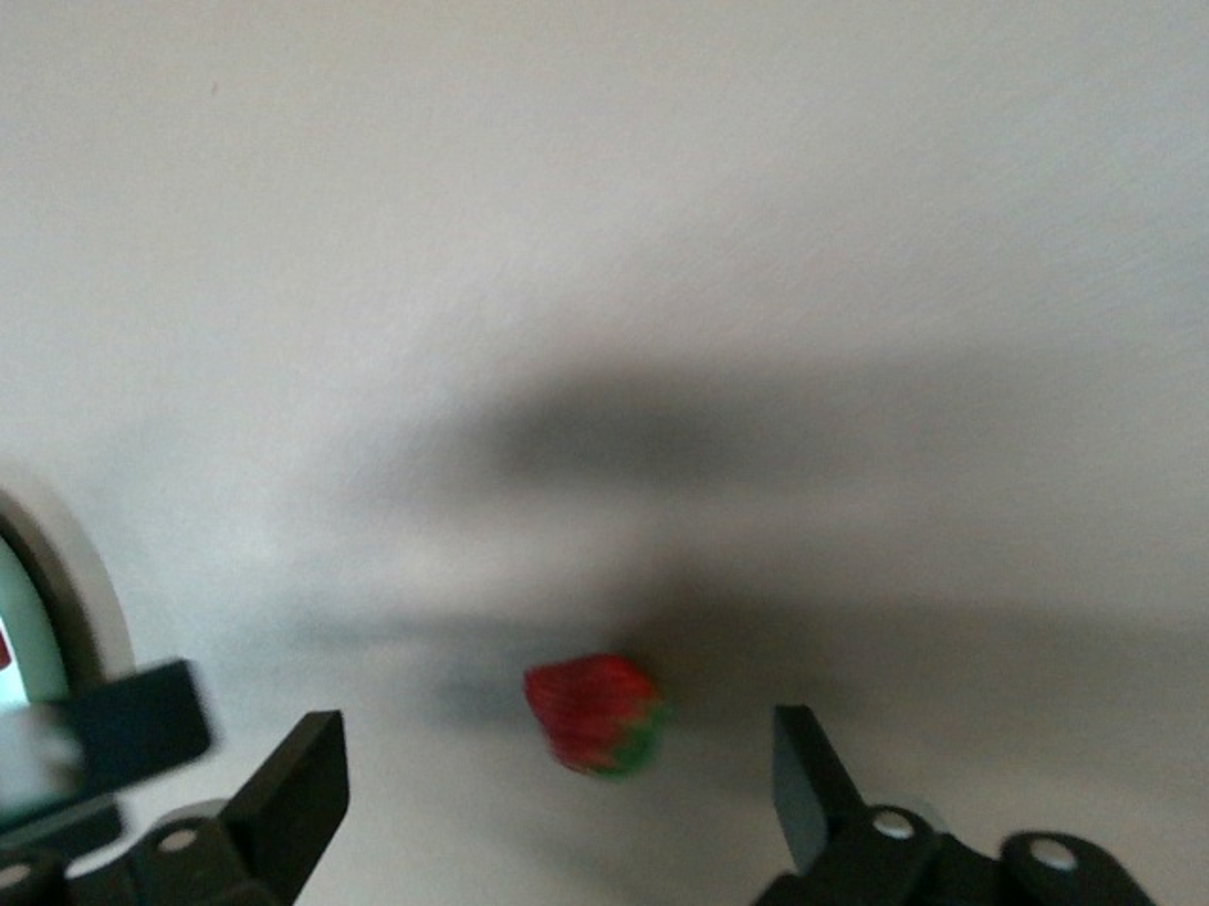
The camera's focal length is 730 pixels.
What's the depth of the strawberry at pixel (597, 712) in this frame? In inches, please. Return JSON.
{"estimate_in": 7.8}
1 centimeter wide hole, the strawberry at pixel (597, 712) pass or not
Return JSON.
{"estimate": false}
